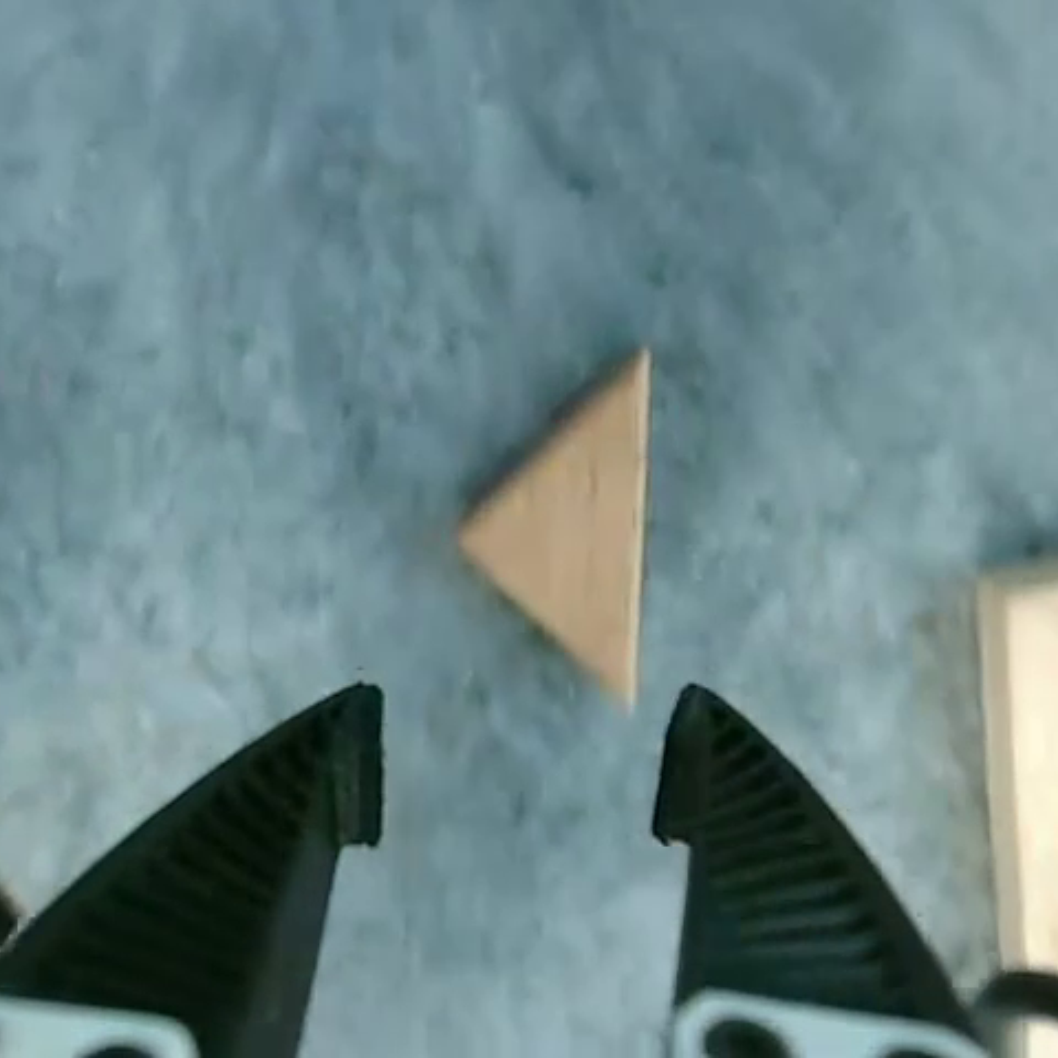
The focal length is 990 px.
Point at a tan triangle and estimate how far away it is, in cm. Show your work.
Location: (558, 534)
Opposite edges: (469, 519), (642, 528)
Apparent size = √((642 - 469)² + (528 - 519)²) = 173 px
Real size ≈ 2.3 cm
Depth = focal length × real size / apparent size = 990 × 2.3 / 173 = 13.2 cm
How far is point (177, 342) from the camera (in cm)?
13.1
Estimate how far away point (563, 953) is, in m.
0.163
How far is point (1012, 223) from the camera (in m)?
0.125
